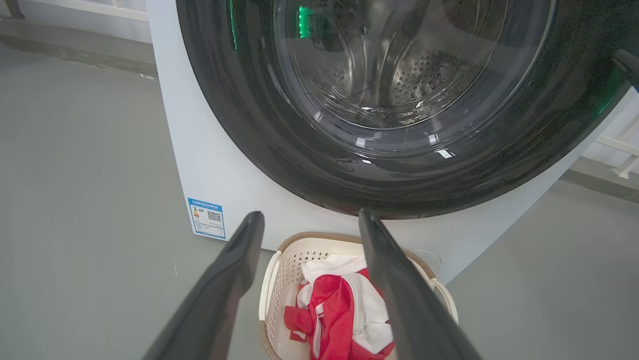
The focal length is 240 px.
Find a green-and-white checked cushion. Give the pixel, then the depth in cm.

Not in frame.

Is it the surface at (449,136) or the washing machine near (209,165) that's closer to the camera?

The surface at (449,136).

